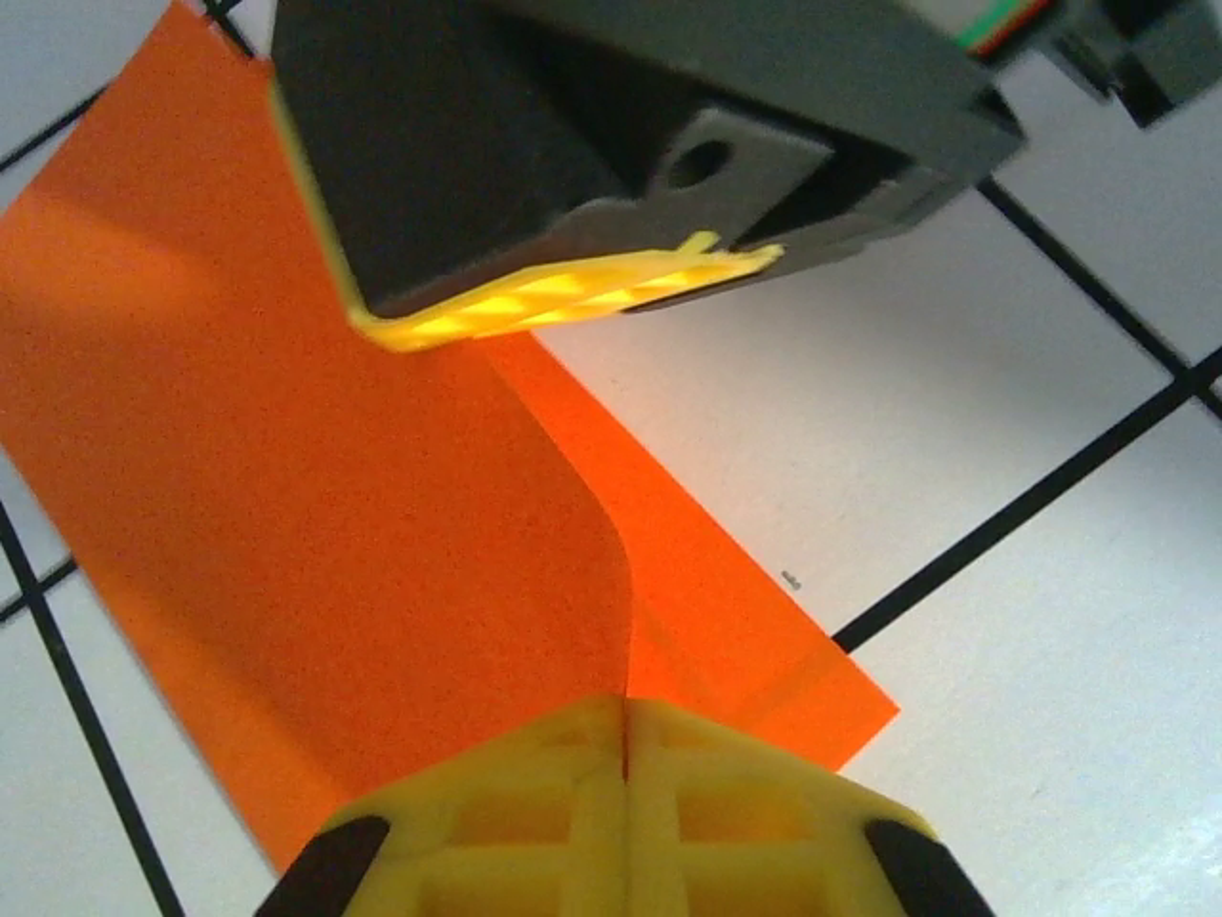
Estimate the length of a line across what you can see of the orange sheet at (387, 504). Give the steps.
Real size ≈ 9.9 cm
Endpoints: (178, 713), (542, 350)
Size in the image = √((542 − 178)² + (713 − 350)²) = 514 px
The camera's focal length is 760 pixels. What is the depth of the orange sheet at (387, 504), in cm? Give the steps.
Depth = focal length × real size / size in the image = 760 × 9.9 / 514 = 14.6 cm
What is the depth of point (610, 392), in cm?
14.4
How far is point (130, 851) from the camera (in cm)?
13.9
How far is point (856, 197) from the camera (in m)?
0.073
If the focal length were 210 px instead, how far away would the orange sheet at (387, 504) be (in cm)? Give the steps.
Depth = focal length × real size / size in the image = 210 × 9.9 / 514 = 4.0 cm
